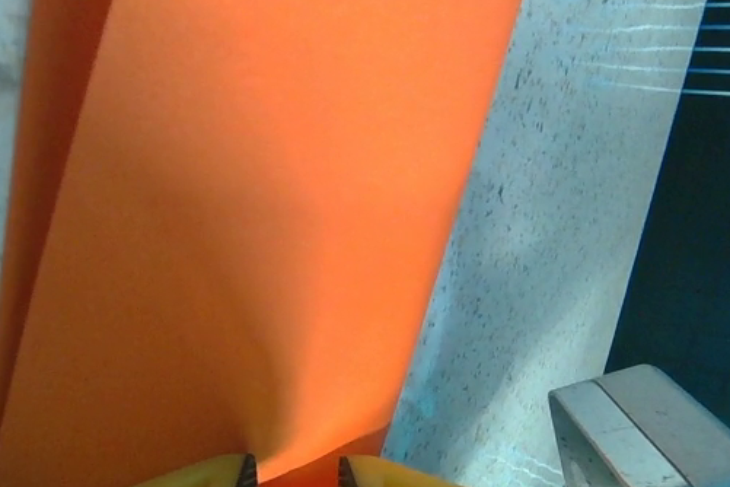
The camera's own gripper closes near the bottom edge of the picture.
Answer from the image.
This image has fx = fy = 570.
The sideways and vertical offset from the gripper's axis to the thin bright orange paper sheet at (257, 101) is 0.5 cm left and 6.0 cm up.
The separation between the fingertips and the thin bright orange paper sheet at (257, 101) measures 6.0 cm.
